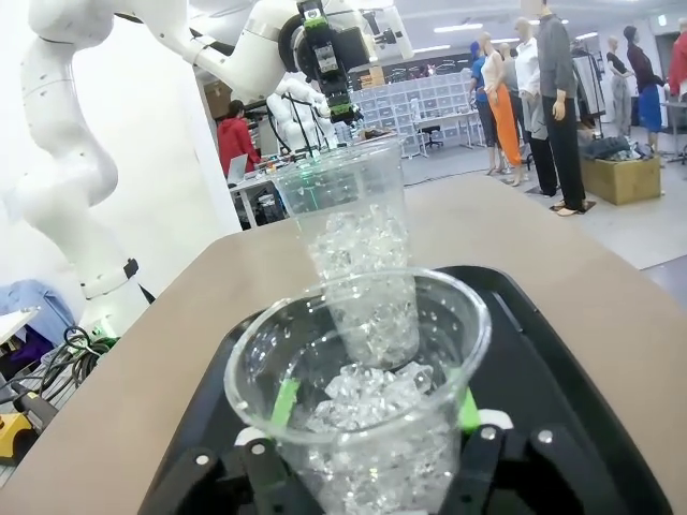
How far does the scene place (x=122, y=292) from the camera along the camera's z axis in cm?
65.3

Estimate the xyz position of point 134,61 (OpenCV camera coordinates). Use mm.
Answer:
(-883, -913, 1387)

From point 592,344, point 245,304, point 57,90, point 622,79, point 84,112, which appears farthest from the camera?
point 622,79

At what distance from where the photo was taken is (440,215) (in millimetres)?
539

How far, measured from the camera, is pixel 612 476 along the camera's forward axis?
12.6cm

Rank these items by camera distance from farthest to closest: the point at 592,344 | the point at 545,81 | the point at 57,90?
the point at 545,81 > the point at 57,90 > the point at 592,344

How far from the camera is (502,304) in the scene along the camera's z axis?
11.30 inches

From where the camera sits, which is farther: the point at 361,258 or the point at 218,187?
the point at 218,187

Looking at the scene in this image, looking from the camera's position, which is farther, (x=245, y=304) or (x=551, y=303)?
(x=245, y=304)

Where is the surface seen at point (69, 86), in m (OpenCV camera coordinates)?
(-0.475, -0.327, 0.525)

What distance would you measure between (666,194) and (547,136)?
1.209 metres

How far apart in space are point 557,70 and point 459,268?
107.61 inches

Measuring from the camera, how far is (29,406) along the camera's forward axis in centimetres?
48.8

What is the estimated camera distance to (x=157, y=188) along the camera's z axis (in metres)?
1.618

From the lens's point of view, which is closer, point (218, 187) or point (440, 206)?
point (440, 206)

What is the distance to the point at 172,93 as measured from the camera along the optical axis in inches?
57.44

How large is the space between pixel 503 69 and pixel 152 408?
4.313 m

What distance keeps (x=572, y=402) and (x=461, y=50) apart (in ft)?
19.537

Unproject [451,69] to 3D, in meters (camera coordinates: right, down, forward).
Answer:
(1.642, -2.865, 4.922)

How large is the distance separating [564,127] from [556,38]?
2.252ft

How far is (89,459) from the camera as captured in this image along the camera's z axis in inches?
9.28

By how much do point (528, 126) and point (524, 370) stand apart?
3593mm

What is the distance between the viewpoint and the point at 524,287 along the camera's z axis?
30.3 cm
